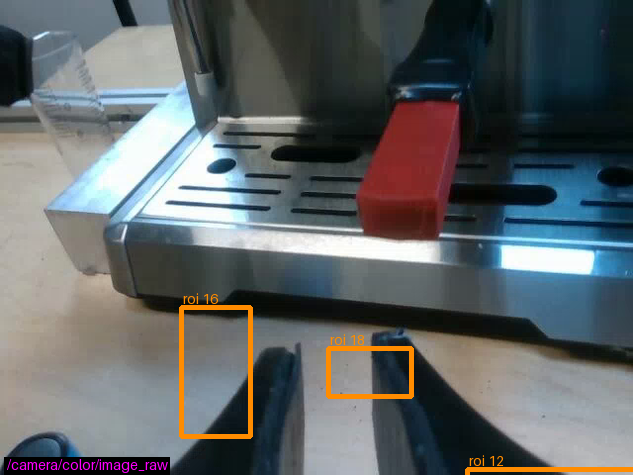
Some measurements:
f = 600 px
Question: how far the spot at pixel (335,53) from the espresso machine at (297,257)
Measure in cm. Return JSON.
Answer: {"result_cm": 13.9}

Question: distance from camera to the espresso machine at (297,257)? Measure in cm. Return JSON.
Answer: {"result_cm": 30.3}

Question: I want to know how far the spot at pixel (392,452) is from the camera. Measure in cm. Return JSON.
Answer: {"result_cm": 8.9}

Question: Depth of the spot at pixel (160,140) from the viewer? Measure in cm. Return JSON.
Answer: {"result_cm": 42.6}

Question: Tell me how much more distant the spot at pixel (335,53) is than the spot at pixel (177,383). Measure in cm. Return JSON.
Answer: {"result_cm": 5.0}

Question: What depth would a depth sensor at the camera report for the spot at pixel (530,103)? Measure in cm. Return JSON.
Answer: {"result_cm": 34.8}

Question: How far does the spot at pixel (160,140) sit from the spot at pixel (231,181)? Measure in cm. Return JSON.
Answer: {"result_cm": 10.0}

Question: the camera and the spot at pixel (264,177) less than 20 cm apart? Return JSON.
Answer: {"result": false}

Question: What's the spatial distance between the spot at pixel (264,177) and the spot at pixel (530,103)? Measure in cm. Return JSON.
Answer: {"result_cm": 15.9}

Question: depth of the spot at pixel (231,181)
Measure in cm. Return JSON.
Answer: {"result_cm": 35.5}

